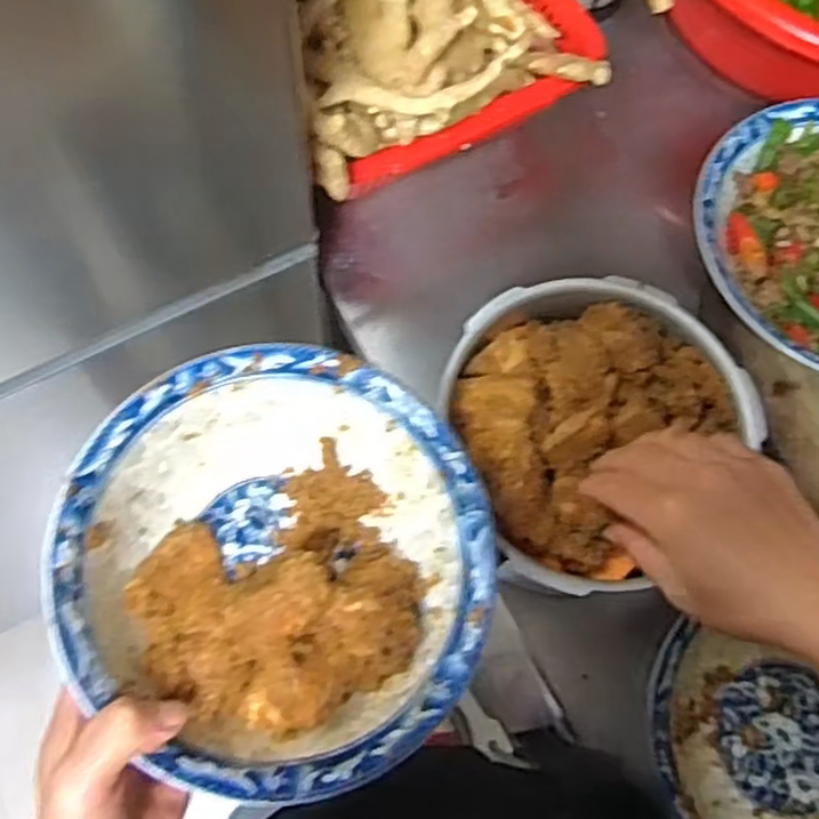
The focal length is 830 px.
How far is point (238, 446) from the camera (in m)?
0.383
